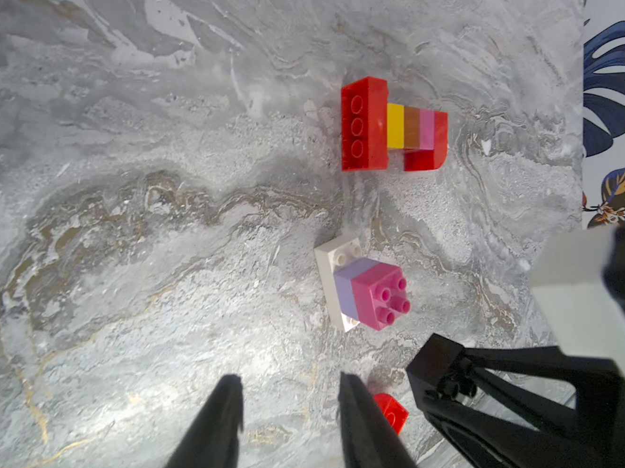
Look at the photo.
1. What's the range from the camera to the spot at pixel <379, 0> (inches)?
Close to 10.5 in.
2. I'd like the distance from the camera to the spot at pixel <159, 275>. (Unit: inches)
7.4 in.
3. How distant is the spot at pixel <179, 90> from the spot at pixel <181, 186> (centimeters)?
Roughly 5.4 cm in a straight line.
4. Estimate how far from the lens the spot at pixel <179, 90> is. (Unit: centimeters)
Its depth is about 18.3 cm.
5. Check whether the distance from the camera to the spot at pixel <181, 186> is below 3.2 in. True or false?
false
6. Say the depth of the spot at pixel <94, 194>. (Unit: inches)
Around 6.5 in.
